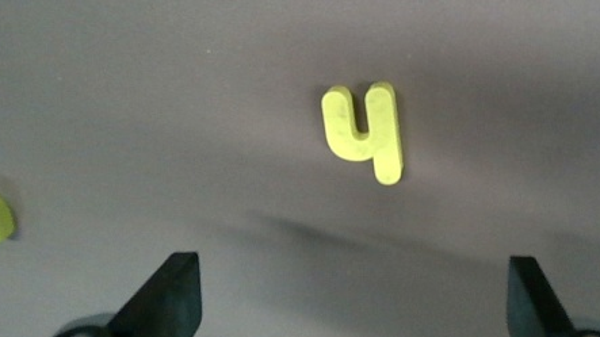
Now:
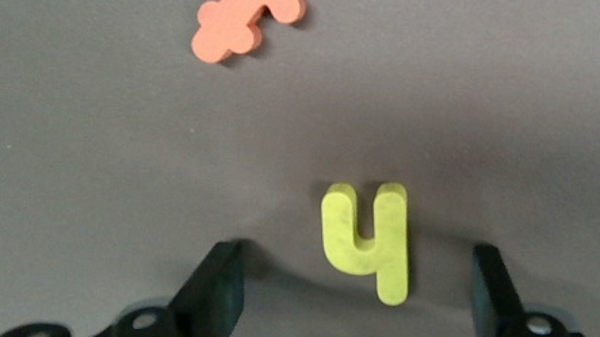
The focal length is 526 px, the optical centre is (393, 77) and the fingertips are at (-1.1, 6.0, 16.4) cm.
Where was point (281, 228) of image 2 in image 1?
[290, 128]
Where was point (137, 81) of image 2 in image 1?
[158, 13]
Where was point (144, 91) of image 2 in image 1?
[164, 21]
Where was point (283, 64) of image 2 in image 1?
out of view
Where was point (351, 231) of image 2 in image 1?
[348, 124]
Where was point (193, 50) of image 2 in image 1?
out of view
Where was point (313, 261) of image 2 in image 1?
[320, 154]
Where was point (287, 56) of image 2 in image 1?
out of view
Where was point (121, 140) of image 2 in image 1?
[149, 64]
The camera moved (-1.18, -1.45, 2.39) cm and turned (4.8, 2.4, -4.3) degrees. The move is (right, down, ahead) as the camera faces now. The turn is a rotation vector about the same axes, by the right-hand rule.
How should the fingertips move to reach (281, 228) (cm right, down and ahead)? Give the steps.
Match in image 1: (290, 128)
Lens distortion: small
Corrected for the turn = (290, 128) rotated by (-4.8, -2.4, 4.3) degrees = (260, 165)
Parallax in y = 165 - 228 = -63 px
Pixels from centre = 165 - 77 = 88 px
Depth = (focal length * move down - pixels from centre * move ahead) / parallax = (526 * (-1.45) - 88 * 2.39) / (-63) = (-762.7 - 210.32) / (-63) = -973.02 / (-63) = 15.4 cm
Right of the camera = (x - centre x) * depth / focal length = (281 - 393) * 15.4 / 526 = -3.3 cm
Down from the camera = (y - centre y) * depth / focal length = (228 - 77) * 15.4 / 526 = 4.4 cm
From the fingertips = (right, down, depth) - fingertips = (-3.3, 4.4, 15.4) - (-1.1, 6.0, 16.4) = (-2.2, -1.6, -1.0) cm
Is that point where the fingertips would close? maybe
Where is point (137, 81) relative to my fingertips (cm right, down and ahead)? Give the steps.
Match in image 1: (158, 13)
Lens distortion: small
Corrected for the turn = (158, 13) rotated by (-4.8, -2.4, 4.3) degrees = (137, 38)
Parallax in y = 38 - 81 = -43 px
Pixels from centre = 38 - 77 = -39 px
Depth = (focal length * move down - pixels from centre * move ahead) / parallax = (526 * (-1.45) - (-39) * 2.39) / (-43) = (-762.7 - (-93.21)) / (-43) = -669.49 / (-43) = 15.6 cm
Right of the camera = (x - centre x) * depth / focal length = (137 - 393) * 15.6 / 526 = -7.6 cm
Down from the camera = (y - centre y) * depth / focal length = (81 - 77) * 15.6 / 526 = 0.1 cm
From the fingertips = (right, down, depth) - fingertips = (-7.6, 0.1, 15.6) - (-1.1, 6.0, 16.4) = (-6.5, -5.9, -0.8) cm
Is that point where the fingertips would close? no
